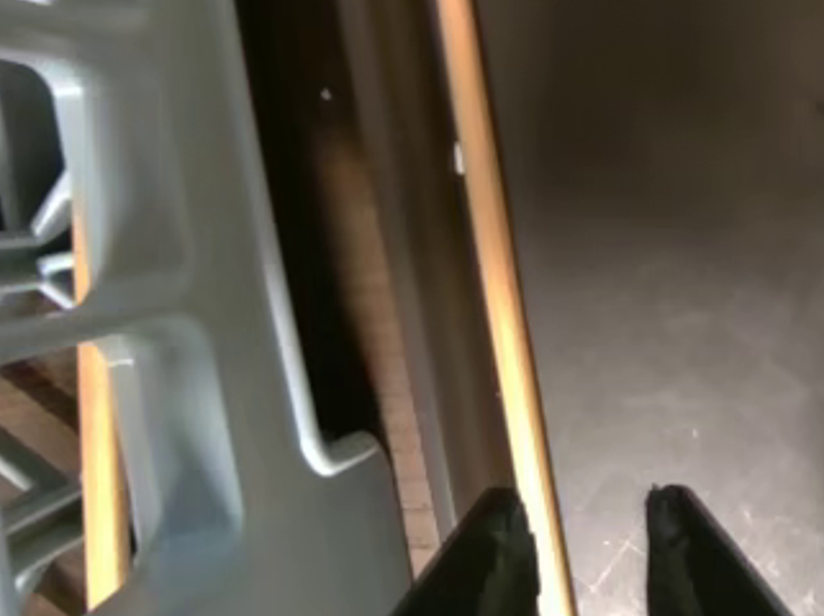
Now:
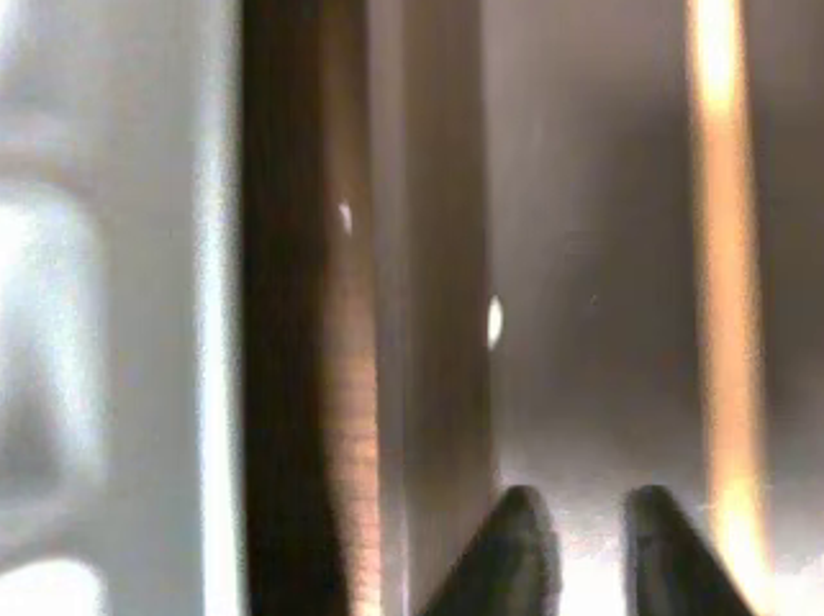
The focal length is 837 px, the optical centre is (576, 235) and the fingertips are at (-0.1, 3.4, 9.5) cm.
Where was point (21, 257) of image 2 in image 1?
[118, 99]
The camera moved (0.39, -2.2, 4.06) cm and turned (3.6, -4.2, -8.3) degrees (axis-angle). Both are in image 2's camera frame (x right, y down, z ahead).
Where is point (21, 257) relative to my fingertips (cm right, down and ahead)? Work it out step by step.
In image 1: (118, 99)
Lens distortion: small
With the camera's turn undone = (118, 99) rotated by (-3.6, 4.2, 8.3) degrees = (218, 99)
Disparity in x = 218 - 21 = 197 px
Pixels from centre = 218 - 576 = -358 px
Depth = (focal length * move right - pixels from centre * move ahead) / disparity = (837 * 0.39 - (-358) * 4.06) / 197 = (326.43 - (-1453.48)) / 197 = 1779.91 / 197 = 9.0 cm
Right of the camera = (x - centre x) * depth / focal length = (21 - 576) * 9.0 / 837 = -6.0 cm
Down from the camera = (y - centre y) * depth / focal length = (257 - 235) * 9.0 / 837 = 0.2 cm
Offset = (right, down, depth) - fingertips = (-6.0, 0.2, 9.0) - (-0.1, 3.4, 9.5) = (-5.9, -3.2, -0.5) cm
Between the fingers? no
